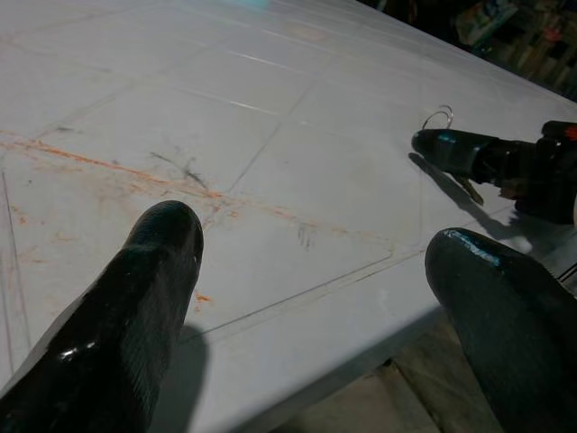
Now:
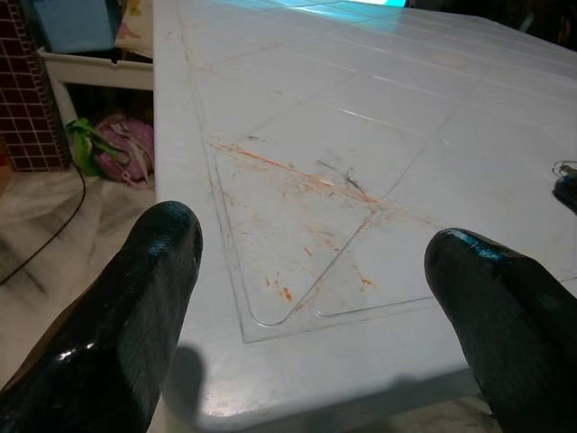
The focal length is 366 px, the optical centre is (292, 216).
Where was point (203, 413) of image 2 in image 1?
out of view
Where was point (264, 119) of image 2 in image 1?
[83, 105]
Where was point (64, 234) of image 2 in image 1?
out of view
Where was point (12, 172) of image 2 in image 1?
out of view
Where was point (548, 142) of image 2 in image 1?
[398, 115]
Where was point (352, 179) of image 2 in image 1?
[193, 171]
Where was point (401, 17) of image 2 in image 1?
out of view
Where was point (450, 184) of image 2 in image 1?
[303, 167]
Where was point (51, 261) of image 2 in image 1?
out of view
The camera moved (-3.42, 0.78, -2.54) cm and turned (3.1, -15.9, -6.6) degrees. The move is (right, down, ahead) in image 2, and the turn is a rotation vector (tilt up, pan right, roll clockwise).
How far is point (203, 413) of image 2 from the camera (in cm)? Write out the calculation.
Same point in image 1: out of view, so can't triangulate
Depth by eye ≈ 12.3 cm
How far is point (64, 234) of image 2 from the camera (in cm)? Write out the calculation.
Same point in image 1: out of view, so can't triangulate
Depth by eye ≈ 101.5 cm
